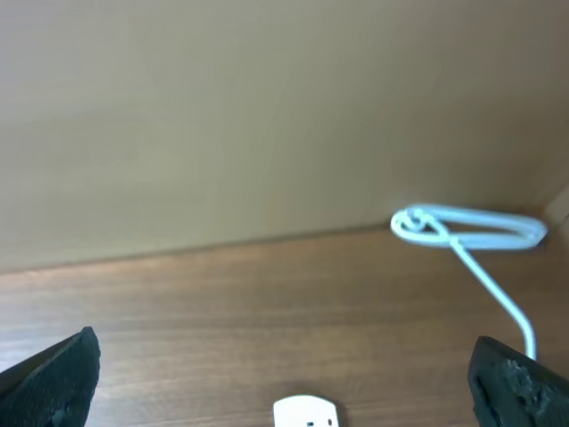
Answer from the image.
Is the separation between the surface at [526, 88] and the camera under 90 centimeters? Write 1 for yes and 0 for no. 1
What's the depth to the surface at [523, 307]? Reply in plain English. I'd estimate 47.8 centimeters.
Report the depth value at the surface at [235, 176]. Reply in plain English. 42.1 centimeters or so.
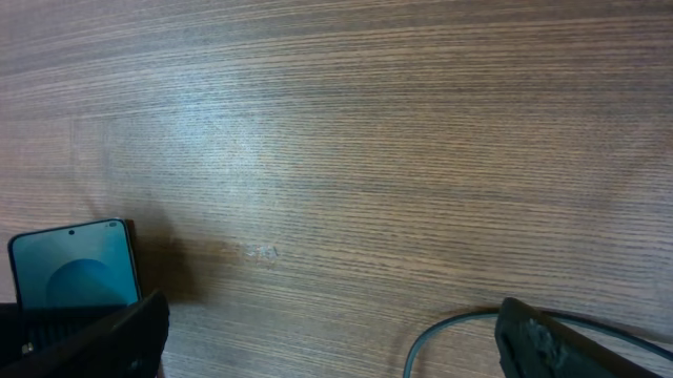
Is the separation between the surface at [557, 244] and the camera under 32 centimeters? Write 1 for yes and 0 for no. 1
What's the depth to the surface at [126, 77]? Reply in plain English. I'd estimate 26.3 centimeters.
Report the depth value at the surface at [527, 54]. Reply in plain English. 18.7 centimeters or so.
